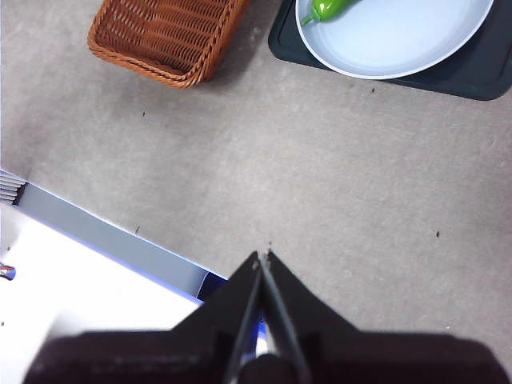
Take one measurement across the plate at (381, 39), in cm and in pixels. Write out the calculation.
Physical size ≈ 16.2 cm
Opposite edges: (302, 39), (468, 39)
Apparent size = 468 − 302 = 166 px
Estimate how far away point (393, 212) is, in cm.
36.3
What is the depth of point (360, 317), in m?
0.35
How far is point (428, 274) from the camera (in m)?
0.34
